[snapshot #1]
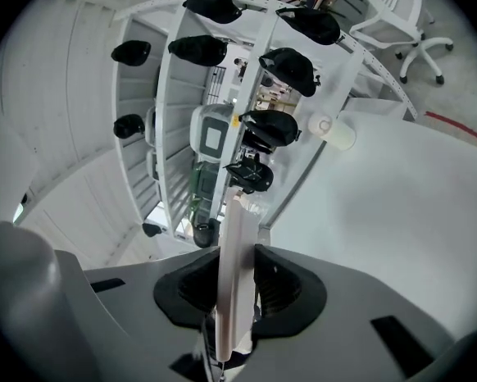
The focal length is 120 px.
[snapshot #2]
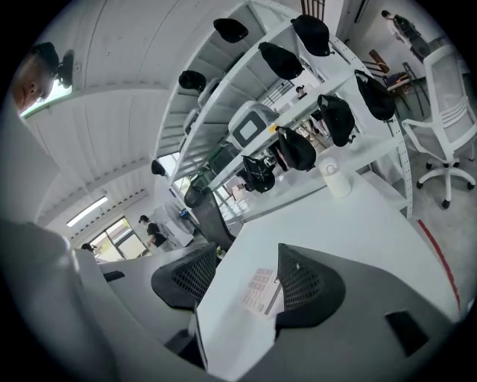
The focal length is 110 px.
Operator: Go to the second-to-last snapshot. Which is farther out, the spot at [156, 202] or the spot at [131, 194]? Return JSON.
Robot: {"answer": "spot at [156, 202]"}
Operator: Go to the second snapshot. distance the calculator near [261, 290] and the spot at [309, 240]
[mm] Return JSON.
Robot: {"answer_mm": 188}
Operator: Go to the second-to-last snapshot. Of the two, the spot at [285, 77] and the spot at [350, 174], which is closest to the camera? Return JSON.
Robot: {"answer": "spot at [350, 174]"}
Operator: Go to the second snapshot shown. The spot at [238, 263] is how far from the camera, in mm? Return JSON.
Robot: {"answer_mm": 397}
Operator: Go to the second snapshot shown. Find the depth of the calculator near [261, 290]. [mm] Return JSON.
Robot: {"answer_mm": 230}
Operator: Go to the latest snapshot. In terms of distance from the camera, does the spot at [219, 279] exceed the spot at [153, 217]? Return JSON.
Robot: {"answer": false}
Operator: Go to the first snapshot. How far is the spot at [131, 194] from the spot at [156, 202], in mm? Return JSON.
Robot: {"answer_mm": 558}
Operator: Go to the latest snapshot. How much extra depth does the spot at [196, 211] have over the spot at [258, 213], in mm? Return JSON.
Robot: {"answer_mm": 223}
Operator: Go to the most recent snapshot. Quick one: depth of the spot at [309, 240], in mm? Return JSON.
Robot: {"answer_mm": 276}
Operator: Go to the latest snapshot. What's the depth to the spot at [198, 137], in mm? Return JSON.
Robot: {"answer_mm": 931}
